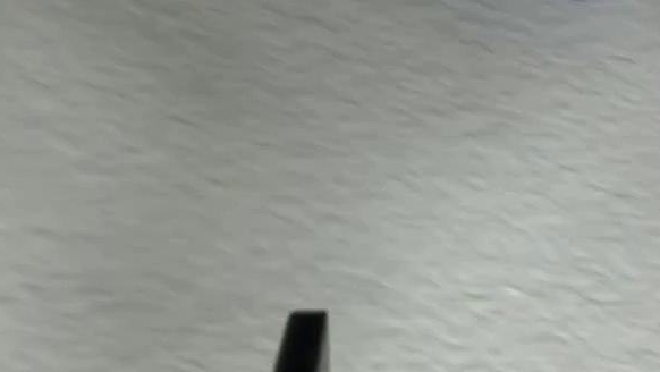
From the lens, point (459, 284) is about 270 mm away.
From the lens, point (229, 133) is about 270 mm away.
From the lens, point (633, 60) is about 346 mm away.
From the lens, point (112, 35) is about 272 mm away.
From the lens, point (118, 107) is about 261 mm away.
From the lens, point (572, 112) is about 321 mm away.
